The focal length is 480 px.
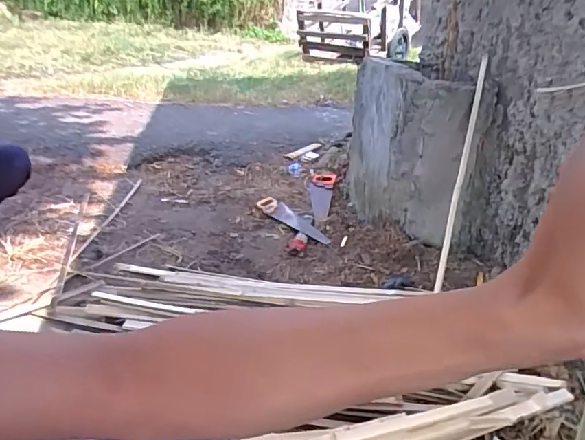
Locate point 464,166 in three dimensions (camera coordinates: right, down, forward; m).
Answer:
(0.555, -0.174, 1.557)

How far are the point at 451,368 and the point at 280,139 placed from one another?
264.2cm

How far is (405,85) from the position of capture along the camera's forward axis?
1.58 meters

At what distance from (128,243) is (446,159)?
1156 mm

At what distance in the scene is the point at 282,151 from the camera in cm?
264.9

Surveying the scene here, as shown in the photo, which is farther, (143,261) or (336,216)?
(336,216)

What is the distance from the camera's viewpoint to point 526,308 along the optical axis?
0.700 ft

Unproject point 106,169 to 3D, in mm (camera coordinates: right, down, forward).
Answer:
(-929, -253, 2415)

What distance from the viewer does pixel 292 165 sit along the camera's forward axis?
242.2 centimetres

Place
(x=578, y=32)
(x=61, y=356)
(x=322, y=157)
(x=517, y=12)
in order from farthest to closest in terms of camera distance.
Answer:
(x=322, y=157), (x=517, y=12), (x=578, y=32), (x=61, y=356)

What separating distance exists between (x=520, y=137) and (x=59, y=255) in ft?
4.86

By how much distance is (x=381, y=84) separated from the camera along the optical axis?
1774mm

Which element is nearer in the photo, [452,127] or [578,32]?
[578,32]

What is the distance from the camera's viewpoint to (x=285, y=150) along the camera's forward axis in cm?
266.6

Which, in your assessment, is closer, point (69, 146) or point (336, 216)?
point (336, 216)

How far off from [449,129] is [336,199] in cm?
76.2

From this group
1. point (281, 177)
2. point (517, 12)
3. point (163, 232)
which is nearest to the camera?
point (517, 12)

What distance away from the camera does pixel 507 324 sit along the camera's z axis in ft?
0.71

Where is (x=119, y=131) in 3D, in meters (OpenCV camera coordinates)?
(-0.988, -0.503, 2.751)

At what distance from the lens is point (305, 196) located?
219.2cm

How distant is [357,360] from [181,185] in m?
2.12

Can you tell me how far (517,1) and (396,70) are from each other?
1.382ft

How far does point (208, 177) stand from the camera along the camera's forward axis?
242.0 cm
